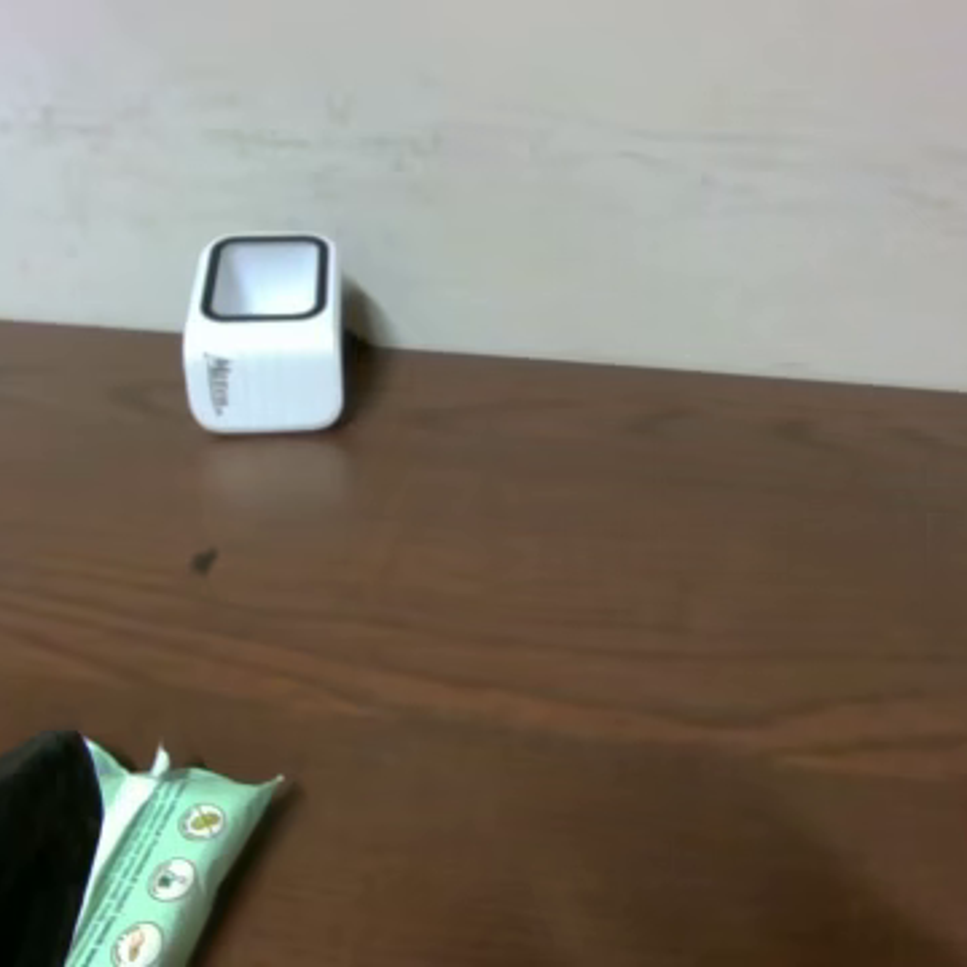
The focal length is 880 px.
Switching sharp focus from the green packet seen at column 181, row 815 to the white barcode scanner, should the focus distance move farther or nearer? farther
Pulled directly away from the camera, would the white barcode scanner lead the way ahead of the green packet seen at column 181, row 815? yes
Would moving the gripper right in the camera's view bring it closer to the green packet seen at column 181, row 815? no
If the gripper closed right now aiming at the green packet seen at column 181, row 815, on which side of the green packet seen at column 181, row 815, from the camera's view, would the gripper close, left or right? right
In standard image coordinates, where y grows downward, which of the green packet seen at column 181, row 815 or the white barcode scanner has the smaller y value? the white barcode scanner
